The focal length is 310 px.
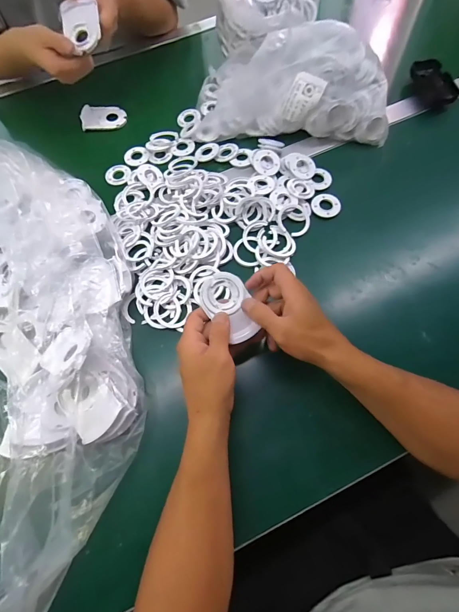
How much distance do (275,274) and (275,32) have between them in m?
0.445

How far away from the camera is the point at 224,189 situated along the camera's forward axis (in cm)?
49.7

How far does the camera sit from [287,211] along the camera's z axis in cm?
47.7

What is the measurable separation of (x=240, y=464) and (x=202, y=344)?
0.493ft

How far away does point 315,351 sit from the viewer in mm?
328

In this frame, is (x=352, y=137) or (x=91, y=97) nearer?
(x=352, y=137)

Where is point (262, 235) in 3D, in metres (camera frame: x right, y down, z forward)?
(0.050, -0.105, 0.463)

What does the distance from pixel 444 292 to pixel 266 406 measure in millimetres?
290

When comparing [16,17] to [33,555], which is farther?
[16,17]

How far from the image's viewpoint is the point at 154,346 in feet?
1.397

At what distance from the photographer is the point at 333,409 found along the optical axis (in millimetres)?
378

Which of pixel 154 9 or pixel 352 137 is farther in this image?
pixel 154 9

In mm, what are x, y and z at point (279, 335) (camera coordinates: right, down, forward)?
(54, 31, 333)

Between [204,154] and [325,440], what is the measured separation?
0.482 m

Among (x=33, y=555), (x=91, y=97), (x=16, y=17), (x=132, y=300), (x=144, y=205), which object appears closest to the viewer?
(x=33, y=555)

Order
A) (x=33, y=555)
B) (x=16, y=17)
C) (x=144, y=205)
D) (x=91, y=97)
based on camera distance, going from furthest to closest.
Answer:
1. (x=91, y=97)
2. (x=16, y=17)
3. (x=144, y=205)
4. (x=33, y=555)

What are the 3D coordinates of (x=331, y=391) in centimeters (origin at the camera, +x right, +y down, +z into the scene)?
(12.6, 10.7, 38.6)

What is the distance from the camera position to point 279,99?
0.541m

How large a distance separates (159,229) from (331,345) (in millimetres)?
304

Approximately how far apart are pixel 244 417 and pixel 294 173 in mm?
387

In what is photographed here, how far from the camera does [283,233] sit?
18.45 inches

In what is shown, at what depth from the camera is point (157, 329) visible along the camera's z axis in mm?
426

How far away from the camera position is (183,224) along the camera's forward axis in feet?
1.516
